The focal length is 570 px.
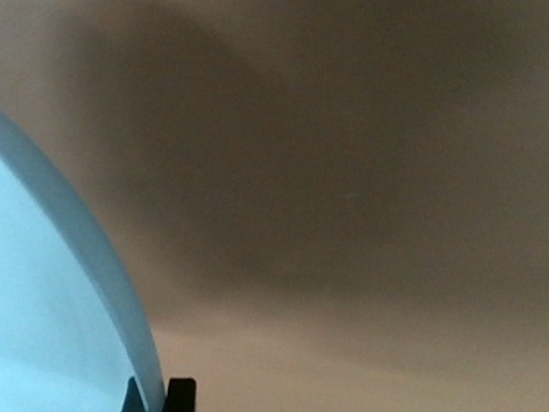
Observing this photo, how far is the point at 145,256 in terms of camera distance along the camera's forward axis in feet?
0.907

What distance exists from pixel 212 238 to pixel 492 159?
0.120 m

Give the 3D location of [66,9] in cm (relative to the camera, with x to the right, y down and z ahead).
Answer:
(-7.8, -7.4, 20.2)

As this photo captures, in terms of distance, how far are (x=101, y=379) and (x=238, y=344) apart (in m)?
0.134

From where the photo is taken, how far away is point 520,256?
0.658ft

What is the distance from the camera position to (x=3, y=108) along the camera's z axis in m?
0.248

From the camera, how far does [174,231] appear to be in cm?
25.7

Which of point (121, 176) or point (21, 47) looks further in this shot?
point (121, 176)

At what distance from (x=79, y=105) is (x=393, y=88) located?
12.8cm

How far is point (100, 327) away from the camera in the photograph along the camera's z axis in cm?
15.7

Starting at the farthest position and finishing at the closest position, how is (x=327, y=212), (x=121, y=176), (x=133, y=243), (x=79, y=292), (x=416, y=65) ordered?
(x=133, y=243), (x=121, y=176), (x=327, y=212), (x=416, y=65), (x=79, y=292)

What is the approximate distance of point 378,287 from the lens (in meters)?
0.233

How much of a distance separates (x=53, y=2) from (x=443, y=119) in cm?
14.5

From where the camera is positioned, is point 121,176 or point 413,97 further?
point 121,176

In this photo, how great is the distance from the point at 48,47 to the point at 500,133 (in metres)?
0.167

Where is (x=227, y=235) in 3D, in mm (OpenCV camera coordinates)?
(-21, 13, 247)

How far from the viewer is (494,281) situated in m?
0.210

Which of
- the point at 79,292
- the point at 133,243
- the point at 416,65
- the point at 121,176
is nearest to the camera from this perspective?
the point at 79,292

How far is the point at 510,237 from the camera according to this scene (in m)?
0.198

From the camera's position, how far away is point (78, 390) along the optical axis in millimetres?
174

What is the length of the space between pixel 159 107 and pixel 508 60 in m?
0.120

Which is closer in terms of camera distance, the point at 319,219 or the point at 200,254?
the point at 319,219

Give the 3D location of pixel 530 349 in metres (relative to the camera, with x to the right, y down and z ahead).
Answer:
(0.094, 0.054, 0.224)
